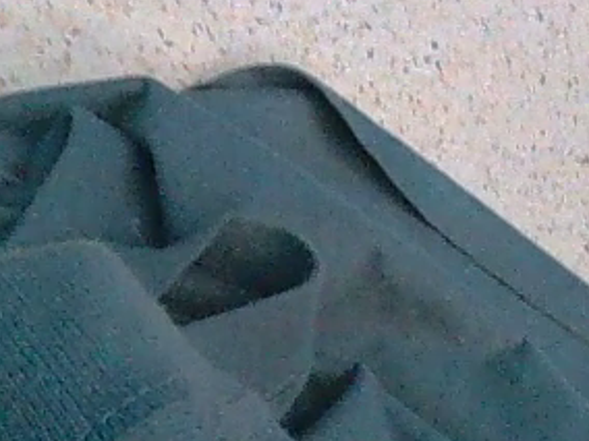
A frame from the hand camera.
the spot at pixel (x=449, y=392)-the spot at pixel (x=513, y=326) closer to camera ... the spot at pixel (x=449, y=392)
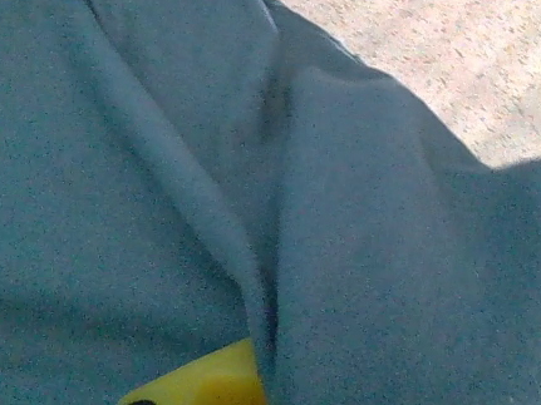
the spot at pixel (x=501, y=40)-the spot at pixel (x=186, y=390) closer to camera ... the spot at pixel (x=186, y=390)
